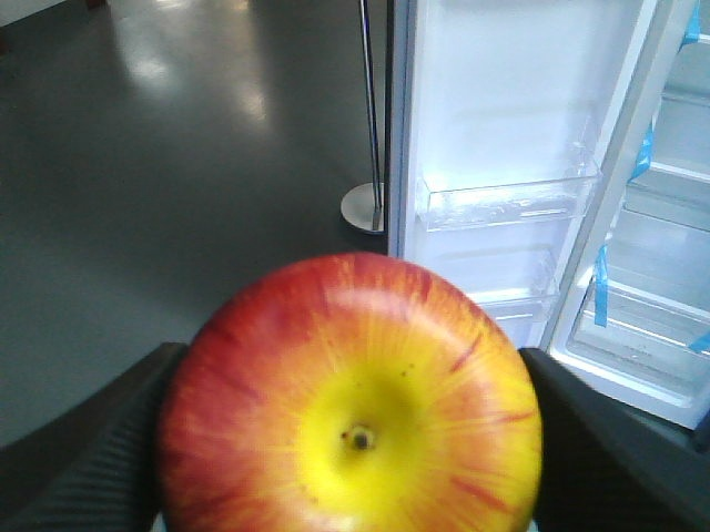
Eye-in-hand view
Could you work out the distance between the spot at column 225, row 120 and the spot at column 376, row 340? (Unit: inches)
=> I get 99 in.
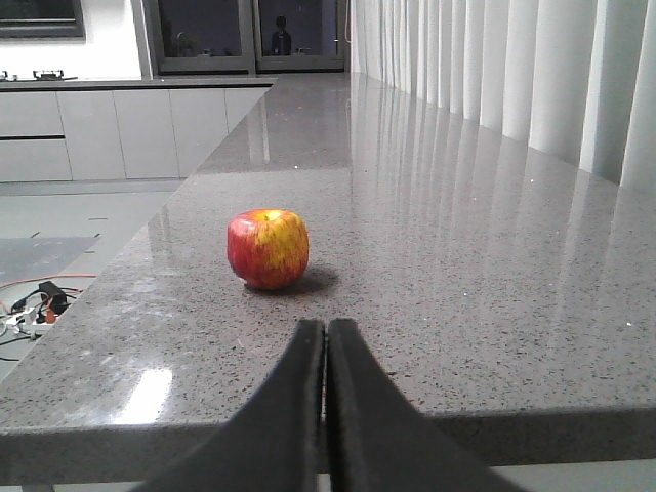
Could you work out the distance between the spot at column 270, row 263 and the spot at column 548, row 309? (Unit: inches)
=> I get 9 in.
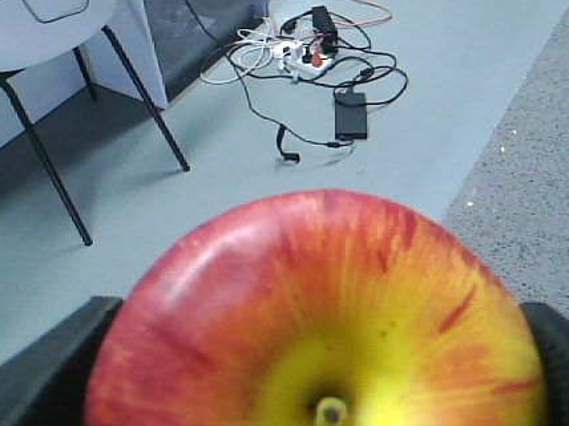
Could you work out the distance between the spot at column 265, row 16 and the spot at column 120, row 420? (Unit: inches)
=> I get 98 in.
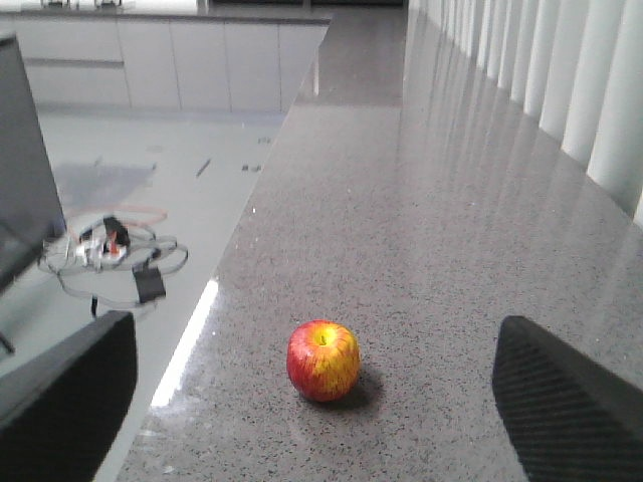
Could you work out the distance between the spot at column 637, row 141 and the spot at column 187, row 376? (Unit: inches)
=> I get 33 in.
